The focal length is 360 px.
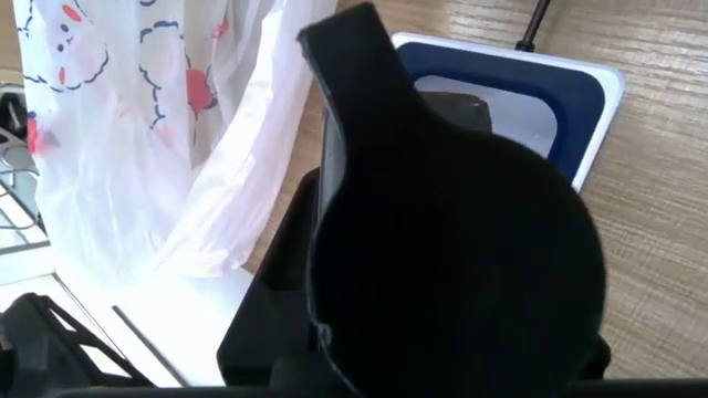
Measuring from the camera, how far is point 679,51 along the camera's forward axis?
15.8cm

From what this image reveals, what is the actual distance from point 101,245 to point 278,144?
0.522 feet

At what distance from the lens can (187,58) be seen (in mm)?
294

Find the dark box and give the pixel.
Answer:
(460, 111)

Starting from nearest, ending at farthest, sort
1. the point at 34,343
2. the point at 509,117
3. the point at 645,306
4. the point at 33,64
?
the point at 509,117
the point at 645,306
the point at 33,64
the point at 34,343

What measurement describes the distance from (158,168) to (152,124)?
0.115 feet

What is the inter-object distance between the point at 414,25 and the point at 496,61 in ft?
0.341

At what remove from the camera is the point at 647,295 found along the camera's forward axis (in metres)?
0.172

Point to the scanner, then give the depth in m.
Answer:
(575, 90), 0.124 m

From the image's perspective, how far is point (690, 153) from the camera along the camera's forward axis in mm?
159

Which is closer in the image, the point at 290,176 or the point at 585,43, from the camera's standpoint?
the point at 585,43

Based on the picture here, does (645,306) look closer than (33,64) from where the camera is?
Yes

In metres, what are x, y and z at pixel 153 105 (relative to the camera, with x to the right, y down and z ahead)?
(-0.156, -0.072, 0.283)

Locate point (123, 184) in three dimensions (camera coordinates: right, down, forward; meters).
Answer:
(-0.174, -0.010, 0.273)

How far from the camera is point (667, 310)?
169 mm

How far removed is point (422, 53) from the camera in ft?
0.492

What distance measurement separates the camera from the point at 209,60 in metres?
0.296

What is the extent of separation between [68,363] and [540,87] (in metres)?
0.491

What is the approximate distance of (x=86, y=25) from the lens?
23.6 cm
